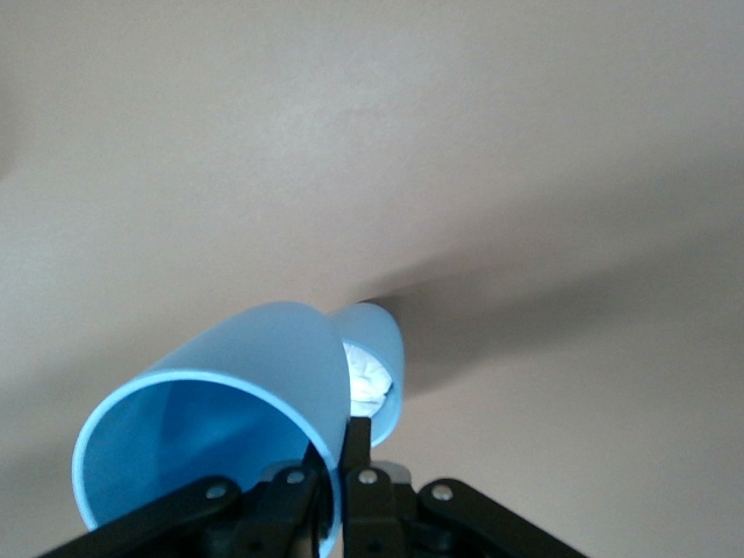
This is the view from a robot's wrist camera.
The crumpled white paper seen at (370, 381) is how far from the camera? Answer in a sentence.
In this image, the depth of the crumpled white paper seen at (370, 381) is roughly 28.1 cm.
